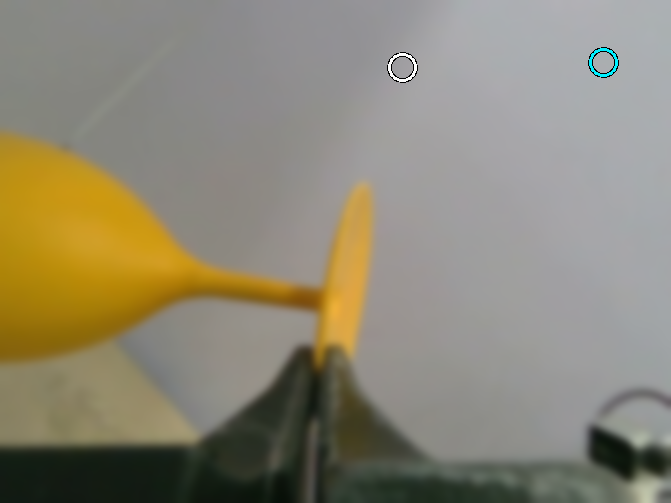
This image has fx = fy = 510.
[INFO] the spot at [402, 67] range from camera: 0.658 m
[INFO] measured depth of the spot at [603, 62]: 0.619 m
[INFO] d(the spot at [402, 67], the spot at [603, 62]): 0.245 m
